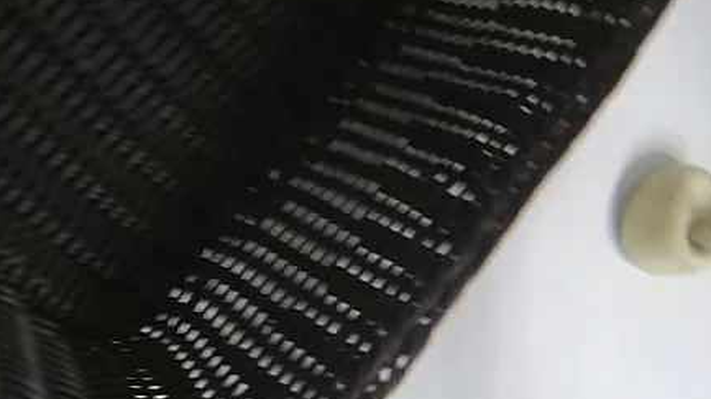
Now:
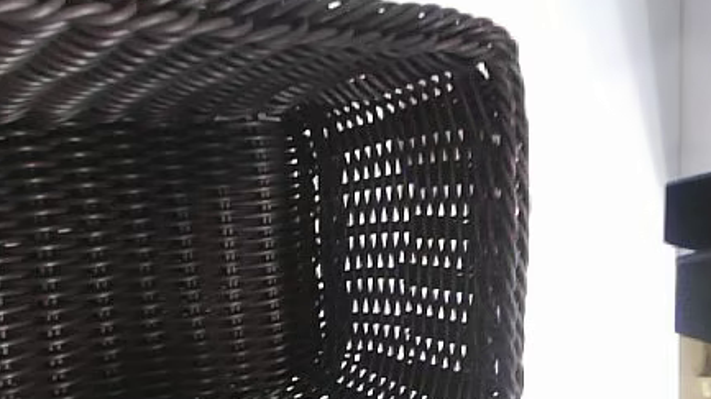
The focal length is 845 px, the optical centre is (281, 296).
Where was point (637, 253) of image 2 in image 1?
out of view
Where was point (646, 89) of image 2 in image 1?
out of view
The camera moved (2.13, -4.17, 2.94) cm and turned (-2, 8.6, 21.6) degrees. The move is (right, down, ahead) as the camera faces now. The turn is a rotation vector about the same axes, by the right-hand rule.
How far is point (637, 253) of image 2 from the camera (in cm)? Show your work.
Match in image 1: out of view, so can't triangulate
Estimated depth: about 62.9 cm
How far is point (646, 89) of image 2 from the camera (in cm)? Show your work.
Match in image 1: out of view, so can't triangulate
Estimated depth: about 61.2 cm
